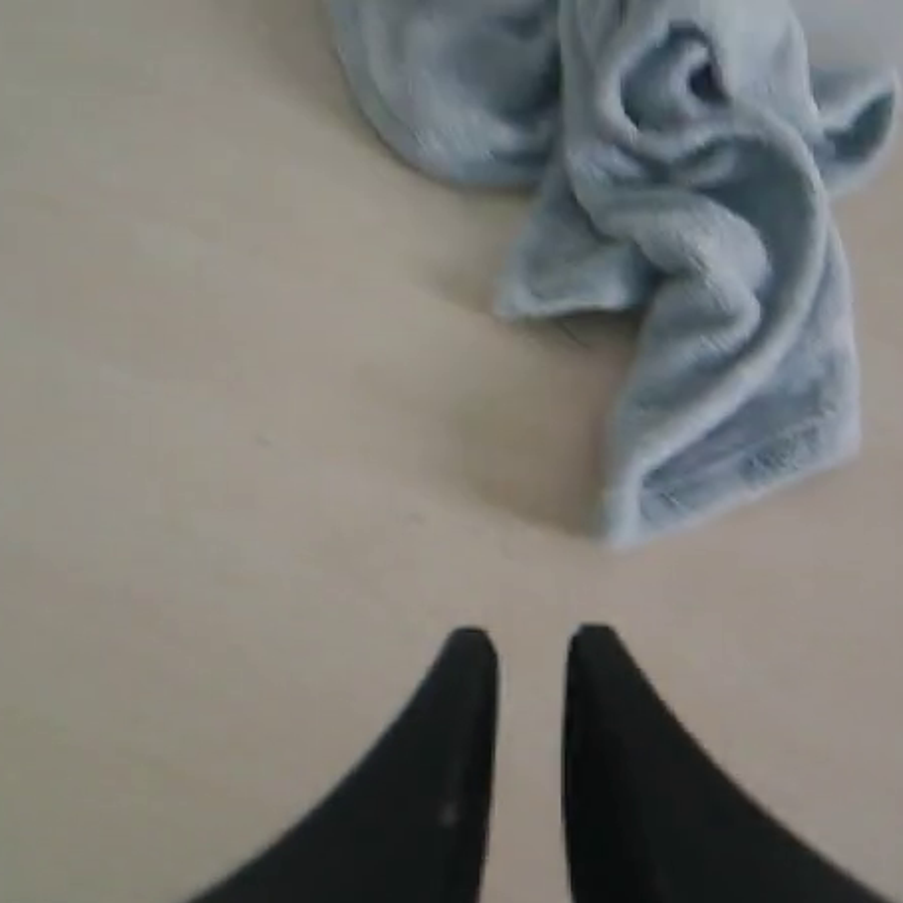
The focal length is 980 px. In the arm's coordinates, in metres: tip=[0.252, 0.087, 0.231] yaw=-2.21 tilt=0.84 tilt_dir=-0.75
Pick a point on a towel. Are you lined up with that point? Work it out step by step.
Towel: pixel (675, 130)
Where the gripper would land if lowered straight down: (438, 850)
Error right in the picture: about 0.086 m
Error up in the picture: about 0.290 m
Picture right, in the arm's axes = (cos(yaw), sin(yaw)) = (cos(-2.21), sin(-2.21)) = (-0.597, -0.803)
Picture up, in the arm's axes = (-sin(yaw), cos(yaw)) = (0.803, -0.597)
Move = error right * picture right + error up * picture up = 0.086 * (-0.597, -0.803) + 0.290 * (0.803, -0.597) = (0.182, -0.242) m
Target = tip + move = (0.252, 0.087) + (0.182, -0.242) = (0.434, -0.155) m
Distance to move = sqrt(0.182^2 + (-0.242)^2) = 0.303 m
Lined up (within 0.02 m)? 0.303 >= 0.02, so no
